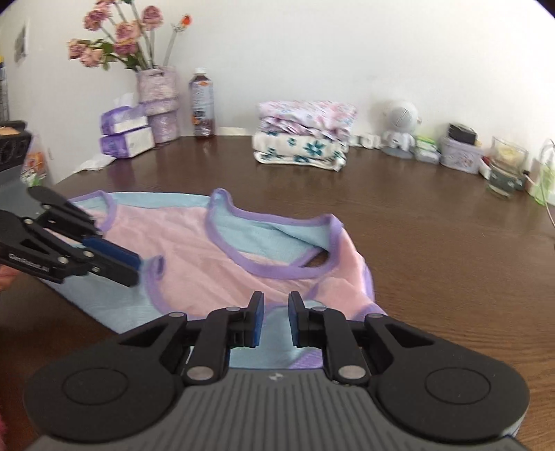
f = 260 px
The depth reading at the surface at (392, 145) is 54 cm.
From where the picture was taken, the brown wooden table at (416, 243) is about 26 cm away.
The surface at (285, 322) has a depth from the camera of 17 cm.
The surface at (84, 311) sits 18 cm from the camera.
